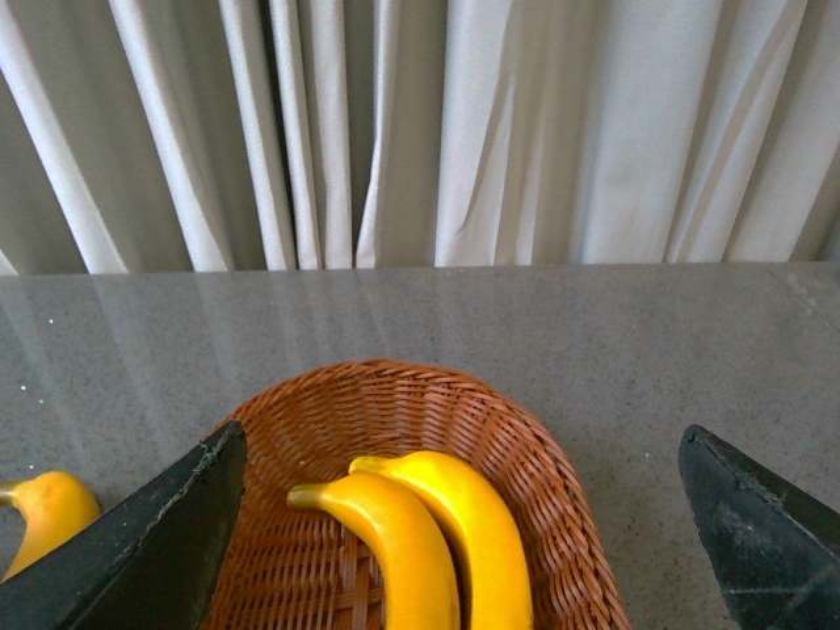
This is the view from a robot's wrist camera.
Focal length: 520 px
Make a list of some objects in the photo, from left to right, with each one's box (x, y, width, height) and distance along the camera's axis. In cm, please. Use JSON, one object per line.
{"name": "white curtain", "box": [0, 0, 840, 274], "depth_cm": 60.8}
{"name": "yellow banana", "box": [0, 471, 100, 110], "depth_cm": 32.5}
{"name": "brown wicker basket", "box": [202, 360, 428, 270], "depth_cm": 31.4}
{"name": "yellow banana", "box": [287, 472, 172, 158], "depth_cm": 26.9}
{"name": "yellow banana", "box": [349, 452, 184, 178], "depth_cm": 28.3}

